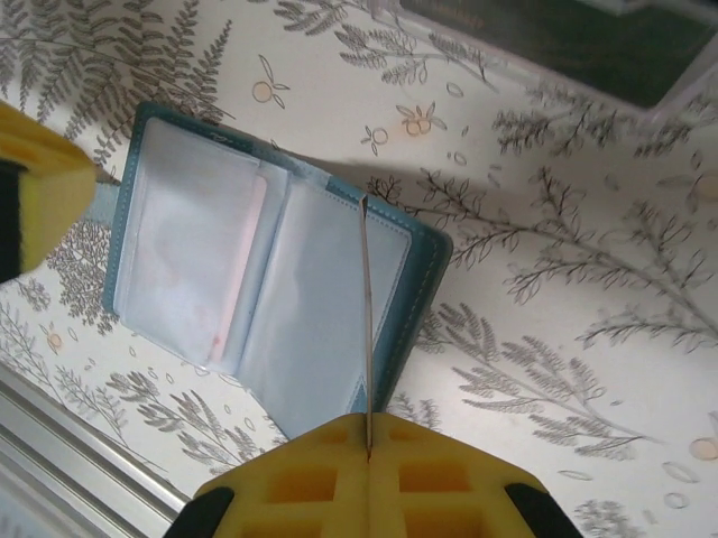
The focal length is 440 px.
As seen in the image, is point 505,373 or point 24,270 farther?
point 505,373

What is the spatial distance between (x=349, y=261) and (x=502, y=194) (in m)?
0.06

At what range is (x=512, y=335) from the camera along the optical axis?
16.3 cm

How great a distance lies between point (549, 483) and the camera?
169 mm

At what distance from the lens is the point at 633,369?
15.2cm

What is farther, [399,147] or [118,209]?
[118,209]

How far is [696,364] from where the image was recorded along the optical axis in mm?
146

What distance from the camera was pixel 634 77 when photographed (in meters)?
0.12

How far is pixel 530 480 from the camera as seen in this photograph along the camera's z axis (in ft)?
0.21

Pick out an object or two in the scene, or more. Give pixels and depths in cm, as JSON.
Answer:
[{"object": "pink card", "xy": [241, 275], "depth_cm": 17.9}, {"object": "box", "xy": [583, 46], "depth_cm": 12.6}]

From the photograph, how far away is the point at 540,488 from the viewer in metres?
0.06

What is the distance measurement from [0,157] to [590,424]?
0.678 ft

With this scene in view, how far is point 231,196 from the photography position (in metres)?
0.17

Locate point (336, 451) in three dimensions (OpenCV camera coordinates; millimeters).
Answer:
(-4, 31, 74)

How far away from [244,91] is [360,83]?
50 millimetres

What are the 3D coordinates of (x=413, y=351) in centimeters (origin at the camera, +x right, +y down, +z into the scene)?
(2.0, 3.3, 17.6)

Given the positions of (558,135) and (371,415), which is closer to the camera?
(371,415)

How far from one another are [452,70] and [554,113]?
38mm
